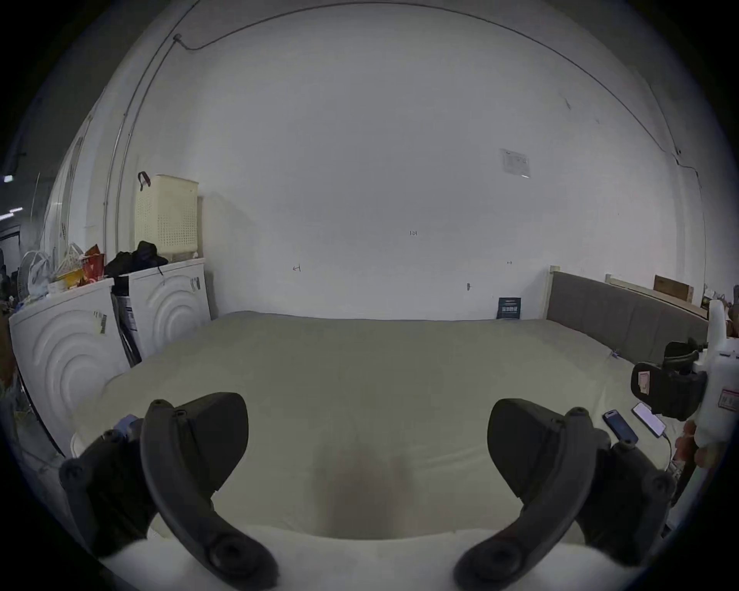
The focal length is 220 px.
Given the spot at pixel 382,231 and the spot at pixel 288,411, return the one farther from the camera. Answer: The spot at pixel 382,231 sits farther back.
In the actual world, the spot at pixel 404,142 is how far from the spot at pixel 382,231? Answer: Around 21.2 inches.
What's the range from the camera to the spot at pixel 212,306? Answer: The depth is 49.4 inches.
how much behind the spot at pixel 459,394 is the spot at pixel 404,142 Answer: By about 18.7 inches.
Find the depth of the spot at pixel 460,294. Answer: Depth: 46.8 inches.
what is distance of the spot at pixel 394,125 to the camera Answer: Close to 38.6 inches.
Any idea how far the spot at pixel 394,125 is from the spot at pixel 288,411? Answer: Somewhere around 54.8 inches.
